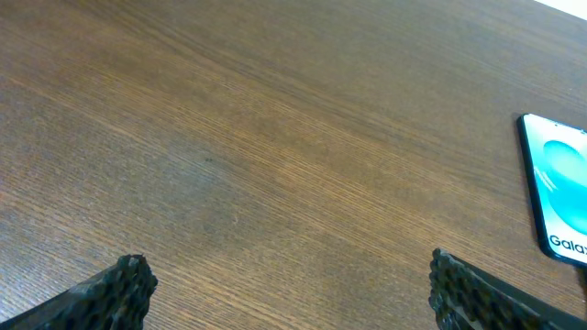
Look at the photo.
The lateral offset of the phone seen at (553, 141) from the gripper fingertips is 25.9 cm right.
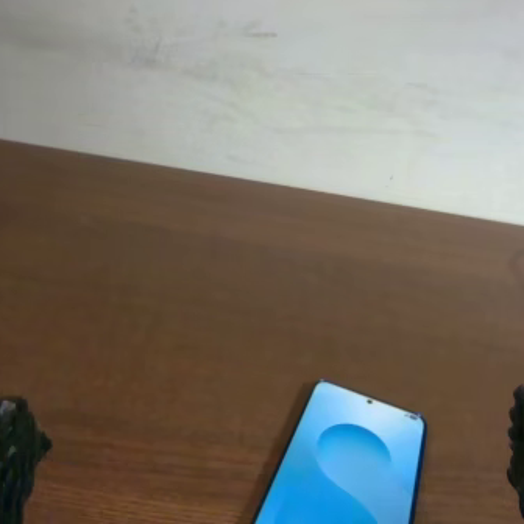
The lateral offset of the phone seen at (345, 479) from the gripper fingertips is 3.7 cm right.
